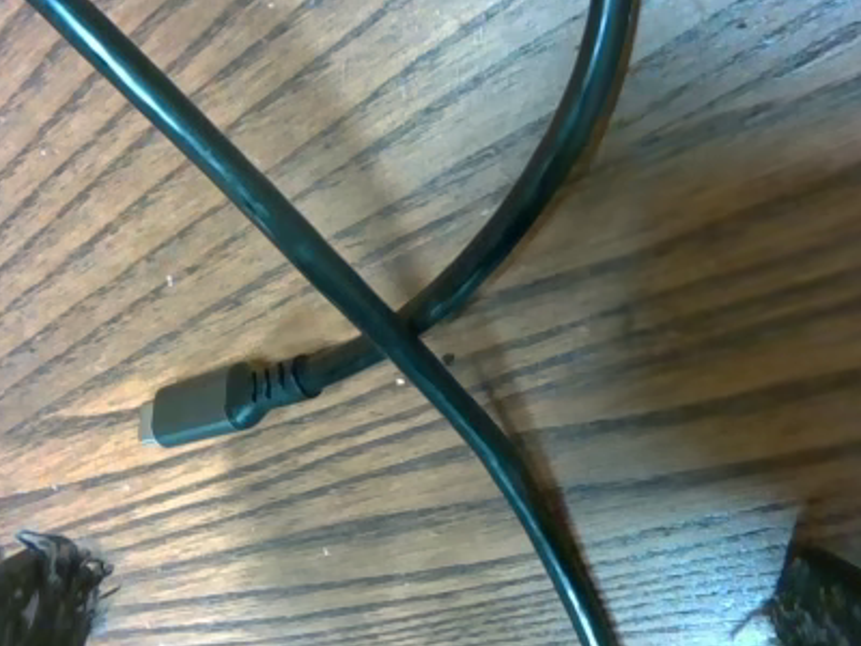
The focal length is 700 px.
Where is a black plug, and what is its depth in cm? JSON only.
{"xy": [216, 403], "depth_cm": 11.5}
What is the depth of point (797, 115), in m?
0.083
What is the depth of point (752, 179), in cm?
8.6
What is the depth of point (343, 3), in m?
0.100
